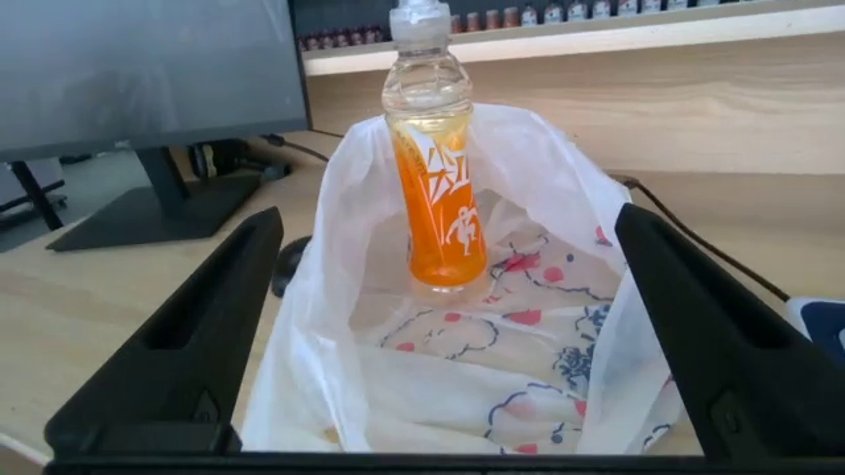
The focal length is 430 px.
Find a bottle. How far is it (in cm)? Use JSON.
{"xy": [427, 93], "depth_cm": 29.8}
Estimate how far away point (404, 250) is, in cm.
42.9
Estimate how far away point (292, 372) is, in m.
0.260
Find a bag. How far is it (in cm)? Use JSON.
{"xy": [518, 368], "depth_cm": 29.9}
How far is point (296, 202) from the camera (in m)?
0.607
